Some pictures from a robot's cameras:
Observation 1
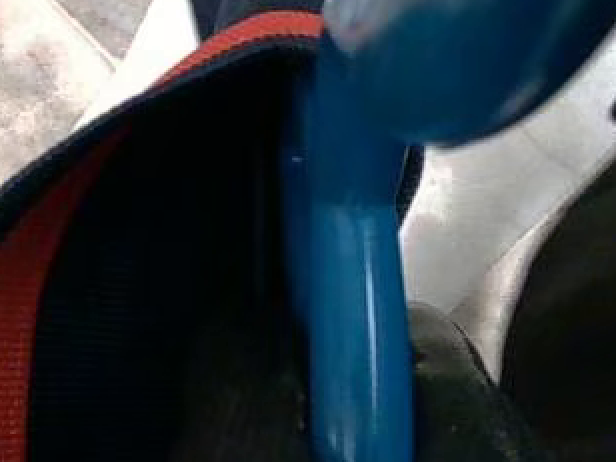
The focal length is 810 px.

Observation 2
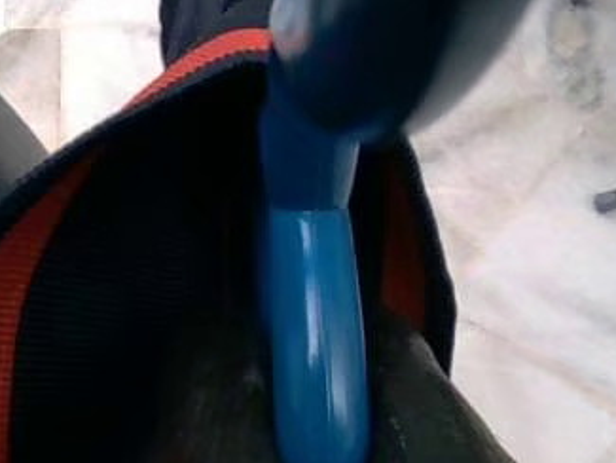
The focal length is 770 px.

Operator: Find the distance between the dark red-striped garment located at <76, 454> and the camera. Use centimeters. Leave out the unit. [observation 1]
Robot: 8.7
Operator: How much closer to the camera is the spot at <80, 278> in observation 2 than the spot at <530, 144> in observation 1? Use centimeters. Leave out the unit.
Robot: 63.6
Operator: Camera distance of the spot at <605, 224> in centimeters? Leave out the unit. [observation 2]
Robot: 108.3
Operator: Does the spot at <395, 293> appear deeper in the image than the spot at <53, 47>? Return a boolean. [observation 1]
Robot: False
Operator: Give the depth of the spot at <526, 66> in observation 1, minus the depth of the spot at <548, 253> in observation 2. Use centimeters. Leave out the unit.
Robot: -97.9
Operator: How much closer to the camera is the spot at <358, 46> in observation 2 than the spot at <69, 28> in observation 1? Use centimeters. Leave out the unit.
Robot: 67.9
